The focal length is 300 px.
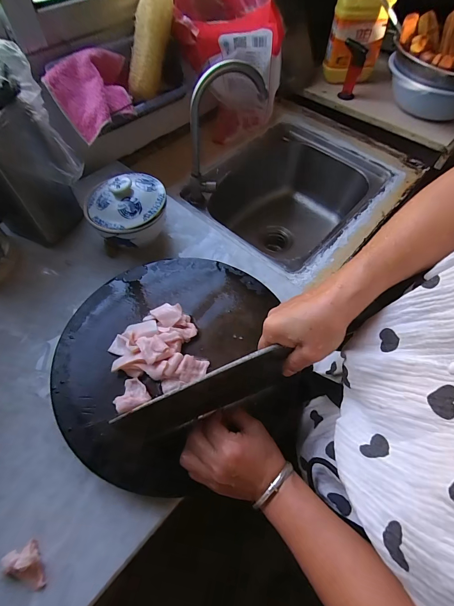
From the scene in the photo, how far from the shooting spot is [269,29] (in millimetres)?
632

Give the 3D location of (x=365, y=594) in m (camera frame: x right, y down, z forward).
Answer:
(0.110, 0.231, 0.237)

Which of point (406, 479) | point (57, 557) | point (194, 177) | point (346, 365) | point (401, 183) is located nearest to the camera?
point (406, 479)

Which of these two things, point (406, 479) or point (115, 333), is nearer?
point (406, 479)

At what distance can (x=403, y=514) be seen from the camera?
0.610ft

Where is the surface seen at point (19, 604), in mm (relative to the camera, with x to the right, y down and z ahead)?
(-221, 320, 317)

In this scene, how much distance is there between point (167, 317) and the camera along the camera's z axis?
0.43 meters

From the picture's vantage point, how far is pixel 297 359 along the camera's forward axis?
30.1 cm

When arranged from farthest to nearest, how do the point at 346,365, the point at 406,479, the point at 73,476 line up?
1. the point at 73,476
2. the point at 346,365
3. the point at 406,479

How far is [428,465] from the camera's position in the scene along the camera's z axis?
0.647 ft

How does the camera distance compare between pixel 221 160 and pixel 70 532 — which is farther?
pixel 221 160

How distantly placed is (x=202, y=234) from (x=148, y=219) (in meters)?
0.12

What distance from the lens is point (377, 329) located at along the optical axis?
28.8cm

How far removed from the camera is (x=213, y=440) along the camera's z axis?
12.61 inches

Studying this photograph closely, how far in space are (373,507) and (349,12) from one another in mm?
1045

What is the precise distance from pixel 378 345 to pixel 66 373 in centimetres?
38.1

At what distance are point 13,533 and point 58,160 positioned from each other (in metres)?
0.50

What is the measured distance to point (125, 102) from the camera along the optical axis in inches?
21.96

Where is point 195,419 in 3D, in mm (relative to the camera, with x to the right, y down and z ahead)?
(-39, 145, 370)

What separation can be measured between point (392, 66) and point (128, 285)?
83.6 cm

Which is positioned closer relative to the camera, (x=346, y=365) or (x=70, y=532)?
(x=346, y=365)

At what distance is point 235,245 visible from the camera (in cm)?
58.4

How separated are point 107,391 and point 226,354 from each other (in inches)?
6.48
